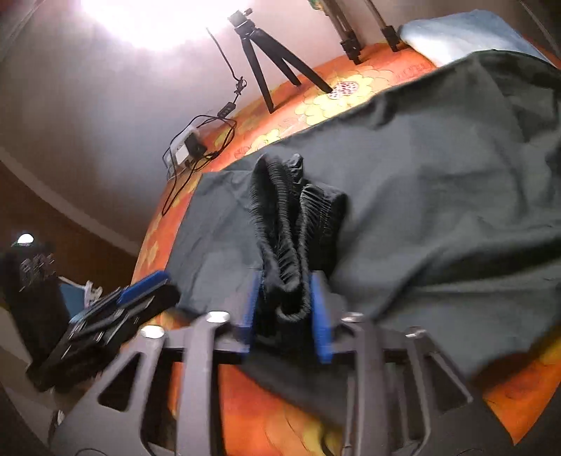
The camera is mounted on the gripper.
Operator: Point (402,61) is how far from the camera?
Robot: Approx. 23.7 centimeters
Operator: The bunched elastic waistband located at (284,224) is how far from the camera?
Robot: Approx. 12.9 centimeters
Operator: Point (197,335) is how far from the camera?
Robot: Approx. 6.5 centimeters
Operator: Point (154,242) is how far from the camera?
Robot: Approx. 47.7 centimeters
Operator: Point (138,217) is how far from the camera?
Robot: Approx. 111.2 centimeters
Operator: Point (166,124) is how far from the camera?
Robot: Approx. 55.1 centimeters
